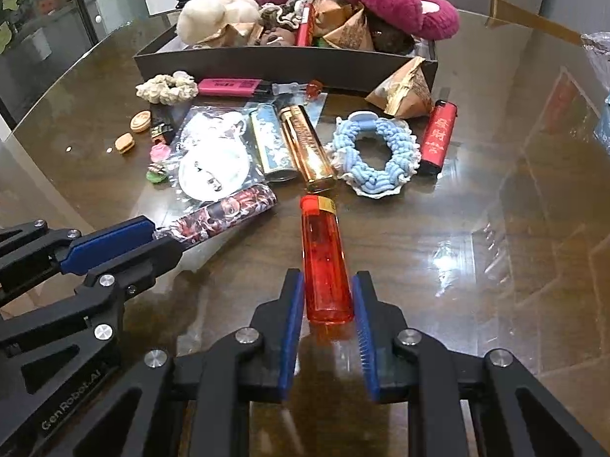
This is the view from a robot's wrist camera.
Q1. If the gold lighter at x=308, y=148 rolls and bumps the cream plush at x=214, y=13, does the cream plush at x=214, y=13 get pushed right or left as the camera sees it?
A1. Left

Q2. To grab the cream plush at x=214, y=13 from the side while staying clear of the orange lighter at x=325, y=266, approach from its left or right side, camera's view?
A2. Left

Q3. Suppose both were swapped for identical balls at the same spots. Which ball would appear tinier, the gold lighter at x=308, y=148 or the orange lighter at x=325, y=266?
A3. The gold lighter

